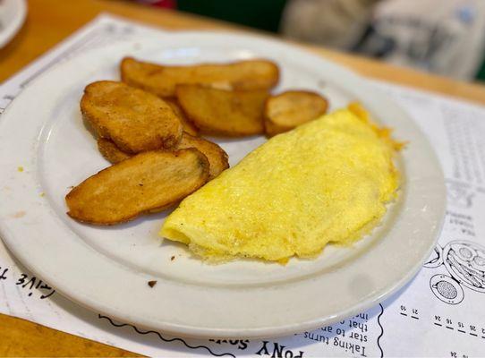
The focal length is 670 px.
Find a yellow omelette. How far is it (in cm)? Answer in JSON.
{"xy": [294, 192], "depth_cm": 41.3}
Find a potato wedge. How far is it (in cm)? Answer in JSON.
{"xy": [199, 75], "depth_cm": 49.8}
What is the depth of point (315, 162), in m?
0.434
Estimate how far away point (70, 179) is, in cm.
40.9
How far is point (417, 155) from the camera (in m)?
0.461
